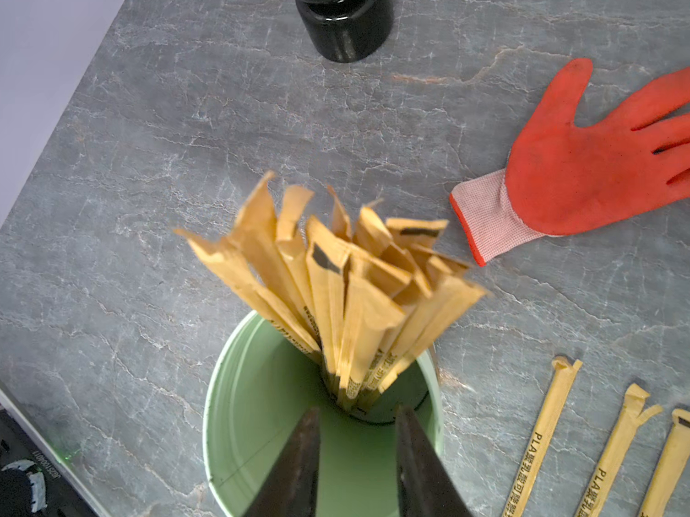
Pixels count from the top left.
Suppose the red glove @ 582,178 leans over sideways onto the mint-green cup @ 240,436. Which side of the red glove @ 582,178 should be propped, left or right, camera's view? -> left
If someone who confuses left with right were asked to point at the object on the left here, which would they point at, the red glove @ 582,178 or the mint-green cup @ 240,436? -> the red glove
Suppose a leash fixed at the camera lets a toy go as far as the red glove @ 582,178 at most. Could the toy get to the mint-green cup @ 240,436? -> yes
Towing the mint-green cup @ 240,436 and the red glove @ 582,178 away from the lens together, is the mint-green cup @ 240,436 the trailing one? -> yes
